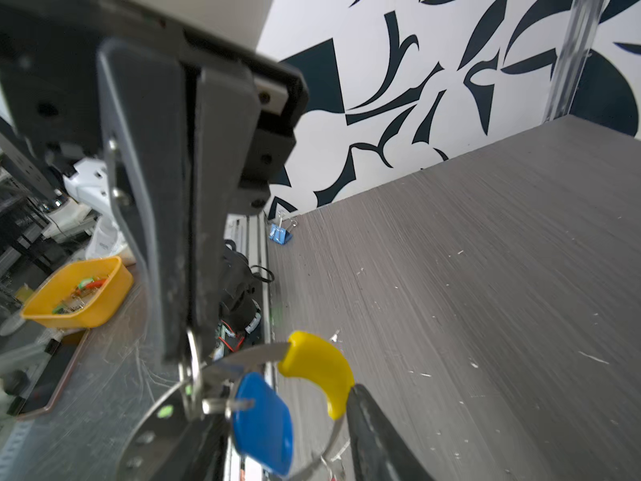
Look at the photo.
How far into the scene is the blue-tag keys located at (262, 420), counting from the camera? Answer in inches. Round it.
Estimated at 3 inches.
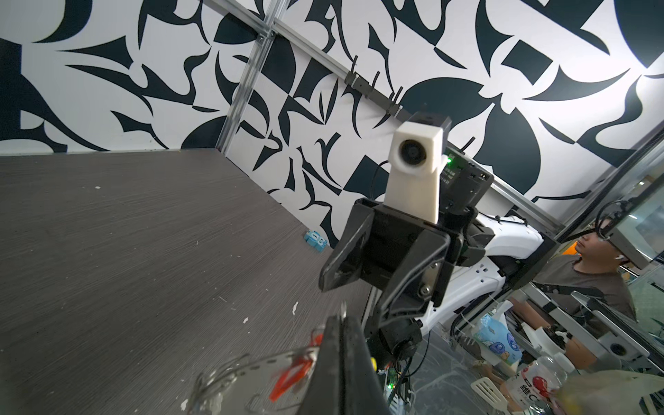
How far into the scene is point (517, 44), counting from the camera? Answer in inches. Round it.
Estimated at 23 inches.
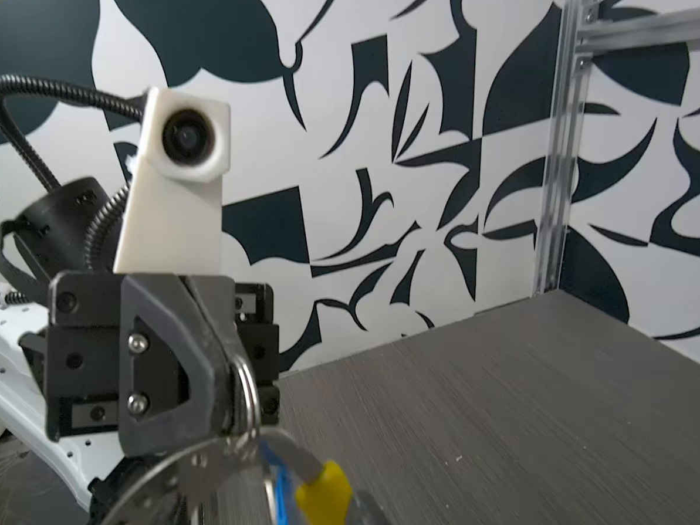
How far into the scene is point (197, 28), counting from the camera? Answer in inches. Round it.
Estimated at 21 inches.
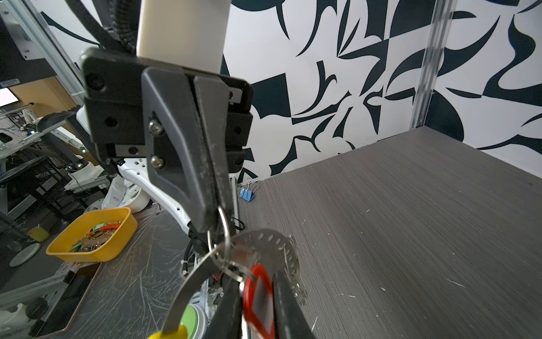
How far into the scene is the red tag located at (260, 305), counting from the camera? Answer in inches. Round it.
Estimated at 3 inches.
